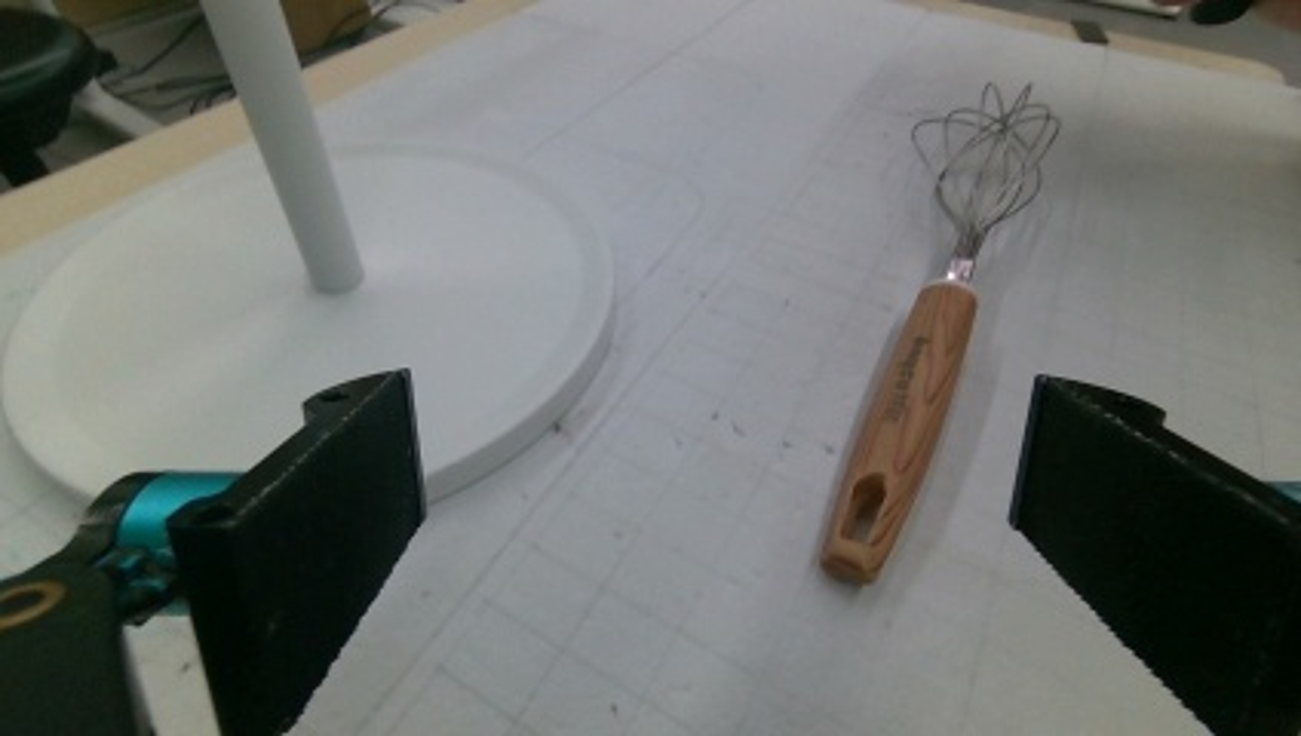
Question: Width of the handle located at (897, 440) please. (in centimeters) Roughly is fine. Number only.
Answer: 2

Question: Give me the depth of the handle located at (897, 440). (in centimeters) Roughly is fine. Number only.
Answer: 20

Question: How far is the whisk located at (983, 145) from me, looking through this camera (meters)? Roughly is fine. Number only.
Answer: 0.38

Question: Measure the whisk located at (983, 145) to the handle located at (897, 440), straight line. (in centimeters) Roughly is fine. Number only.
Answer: 26

